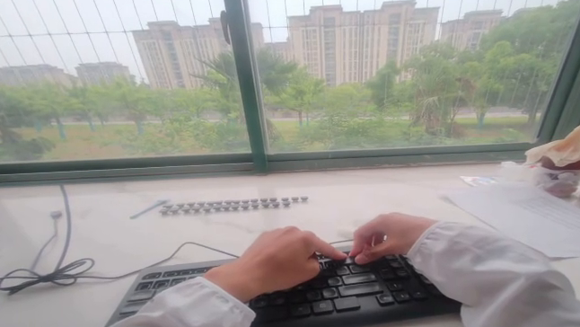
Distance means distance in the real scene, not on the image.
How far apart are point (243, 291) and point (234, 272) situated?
0.080ft

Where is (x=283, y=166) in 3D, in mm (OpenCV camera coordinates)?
(-17, 17, 896)

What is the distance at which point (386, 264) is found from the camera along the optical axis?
1.075ft

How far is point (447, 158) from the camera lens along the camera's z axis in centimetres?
90.3

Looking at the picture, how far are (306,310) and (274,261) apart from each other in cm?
7.9

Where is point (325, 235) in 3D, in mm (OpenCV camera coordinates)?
(63, 164, 459)

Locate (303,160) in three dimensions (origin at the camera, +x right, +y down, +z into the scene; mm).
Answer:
(47, -8, 895)

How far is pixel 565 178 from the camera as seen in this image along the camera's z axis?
538 mm

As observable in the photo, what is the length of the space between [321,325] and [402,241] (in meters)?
0.146

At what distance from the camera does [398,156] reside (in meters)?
0.902

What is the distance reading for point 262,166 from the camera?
0.876 m

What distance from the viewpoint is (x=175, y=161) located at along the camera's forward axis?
1.799 meters

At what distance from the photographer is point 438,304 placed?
0.838 feet

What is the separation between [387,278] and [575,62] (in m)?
0.995

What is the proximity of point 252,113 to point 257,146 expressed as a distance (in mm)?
119

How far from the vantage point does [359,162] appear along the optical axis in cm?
89.5

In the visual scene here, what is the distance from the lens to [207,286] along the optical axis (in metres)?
0.240

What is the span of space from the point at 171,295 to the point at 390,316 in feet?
0.701
